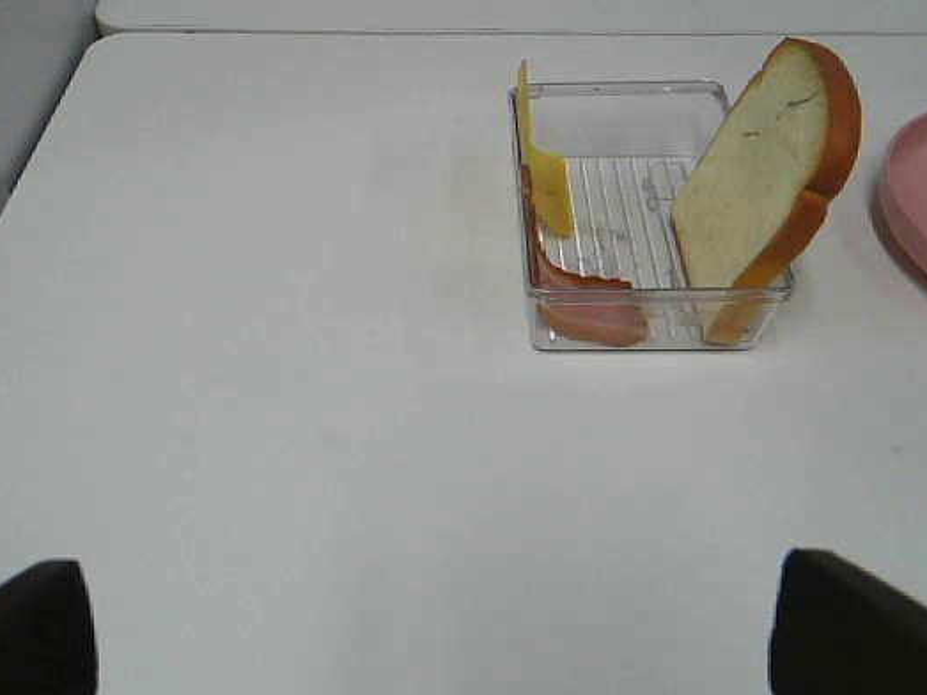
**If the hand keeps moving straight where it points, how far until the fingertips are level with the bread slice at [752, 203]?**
345 millimetres

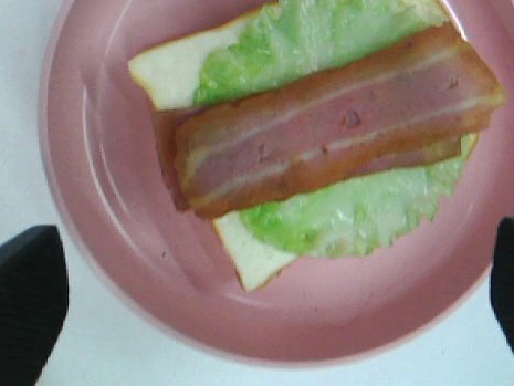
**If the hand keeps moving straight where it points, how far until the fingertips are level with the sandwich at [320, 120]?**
104 millimetres

